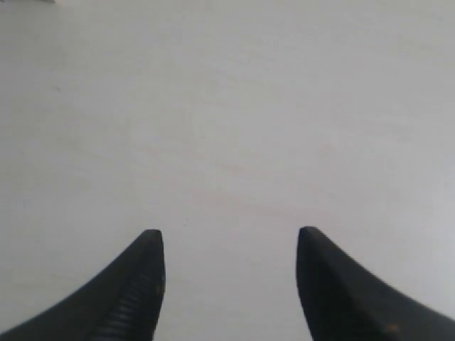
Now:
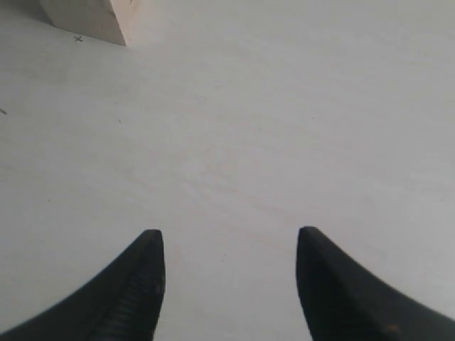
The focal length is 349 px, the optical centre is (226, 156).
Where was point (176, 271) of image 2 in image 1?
hidden
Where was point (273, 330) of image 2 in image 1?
[243, 286]
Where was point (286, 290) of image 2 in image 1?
[253, 245]
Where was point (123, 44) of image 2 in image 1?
[52, 2]
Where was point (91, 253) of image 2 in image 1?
[45, 233]
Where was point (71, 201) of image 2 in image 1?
[15, 181]
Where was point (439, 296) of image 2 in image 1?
[400, 234]
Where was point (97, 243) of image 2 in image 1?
[51, 222]
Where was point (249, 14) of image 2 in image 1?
out of view
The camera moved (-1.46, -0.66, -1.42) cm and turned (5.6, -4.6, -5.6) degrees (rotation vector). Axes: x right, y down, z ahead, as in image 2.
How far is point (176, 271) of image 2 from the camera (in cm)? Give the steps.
Same point in image 1: hidden, so can't triangulate
Depth by eye ≈ 31.6 cm
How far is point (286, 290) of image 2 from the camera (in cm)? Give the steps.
Same point in image 1: (253, 245)
Lens distortion: small
With the camera's turn undone = (253, 245) rotated by (-5.6, 4.6, 5.6) degrees = (272, 287)
Disparity in x = 272 − 286 = -14 px
Pixels from centre = 272 − 226 = 46 px
Depth = (focal length × move right − pixels from centre × move ahead) / disparity = (349 × (-1.46) − 46 × (-1.42)) / (-14) = (-509.54 − (-65.32)) / (-14) = -444.22 / (-14) = 31.7 cm
